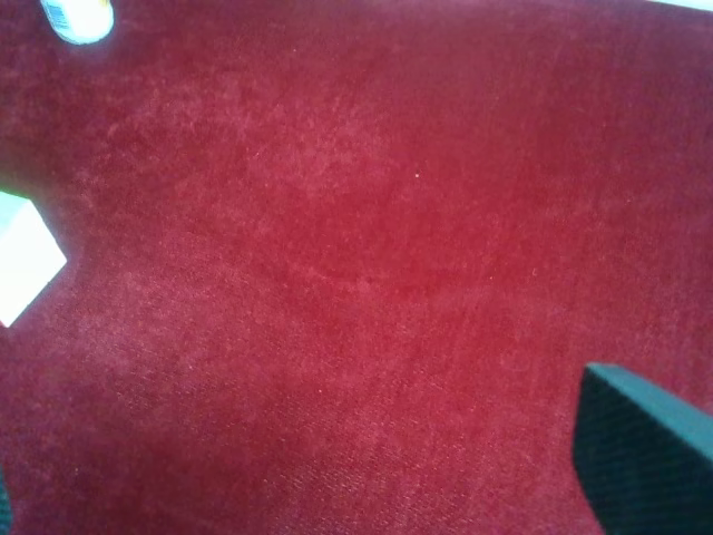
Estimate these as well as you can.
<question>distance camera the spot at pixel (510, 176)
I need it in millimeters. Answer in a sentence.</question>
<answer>Looking through the camera, the spot at pixel (510, 176) is about 484 mm away.</answer>
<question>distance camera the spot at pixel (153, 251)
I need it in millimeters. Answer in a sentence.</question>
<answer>Looking through the camera, the spot at pixel (153, 251) is about 447 mm away.</answer>
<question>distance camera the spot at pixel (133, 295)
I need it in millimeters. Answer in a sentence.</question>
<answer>Looking through the camera, the spot at pixel (133, 295) is about 428 mm away.</answer>
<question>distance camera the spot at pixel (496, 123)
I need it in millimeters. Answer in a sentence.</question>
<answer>Looking through the camera, the spot at pixel (496, 123) is about 514 mm away.</answer>
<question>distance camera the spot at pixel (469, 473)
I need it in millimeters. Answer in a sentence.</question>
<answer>Looking through the camera, the spot at pixel (469, 473) is about 367 mm away.</answer>
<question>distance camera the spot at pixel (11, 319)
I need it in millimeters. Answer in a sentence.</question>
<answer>Looking through the camera, the spot at pixel (11, 319) is about 415 mm away.</answer>
